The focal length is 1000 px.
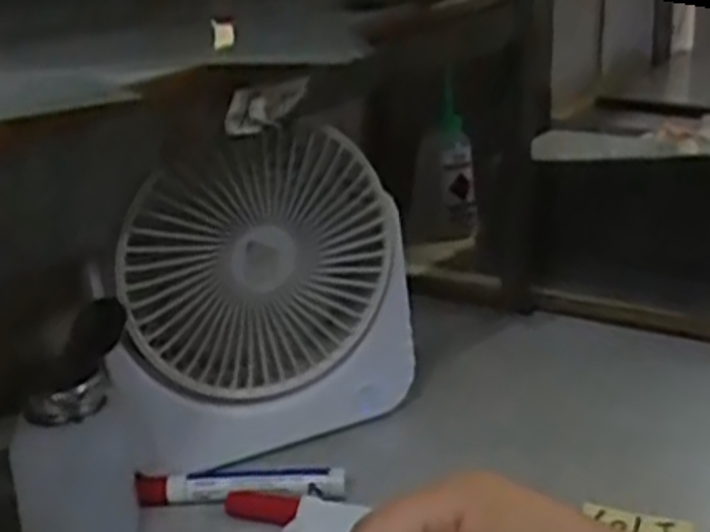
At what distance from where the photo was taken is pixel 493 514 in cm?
36.0

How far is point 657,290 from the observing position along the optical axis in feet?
2.64

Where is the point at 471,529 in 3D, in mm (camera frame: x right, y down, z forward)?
(42, 95, 361)

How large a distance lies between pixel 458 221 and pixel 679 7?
722mm

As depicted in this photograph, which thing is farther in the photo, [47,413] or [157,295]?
[157,295]

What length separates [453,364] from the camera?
692 millimetres

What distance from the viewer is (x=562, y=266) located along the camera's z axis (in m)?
0.85

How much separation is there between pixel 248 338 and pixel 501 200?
0.939ft

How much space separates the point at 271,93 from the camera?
45.7 cm

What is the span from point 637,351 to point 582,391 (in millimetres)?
73

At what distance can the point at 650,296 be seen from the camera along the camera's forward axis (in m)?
0.81

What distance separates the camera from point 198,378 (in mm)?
598

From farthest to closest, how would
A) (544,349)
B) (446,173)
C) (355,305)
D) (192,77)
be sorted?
(446,173) > (544,349) > (355,305) > (192,77)

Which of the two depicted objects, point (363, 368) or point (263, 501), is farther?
point (363, 368)

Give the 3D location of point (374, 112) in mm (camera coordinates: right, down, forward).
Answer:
(20, -154, 1007)

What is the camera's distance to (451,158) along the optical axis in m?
0.94

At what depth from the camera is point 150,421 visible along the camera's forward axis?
22.56 inches

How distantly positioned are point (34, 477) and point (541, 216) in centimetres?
43.5

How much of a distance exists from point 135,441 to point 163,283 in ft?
0.30

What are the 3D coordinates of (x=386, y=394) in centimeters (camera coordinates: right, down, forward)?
(2.1, 8.4, 65.4)

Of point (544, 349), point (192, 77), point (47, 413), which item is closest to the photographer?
point (192, 77)

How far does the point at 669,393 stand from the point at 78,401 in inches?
15.04

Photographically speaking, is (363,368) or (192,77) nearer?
(192,77)
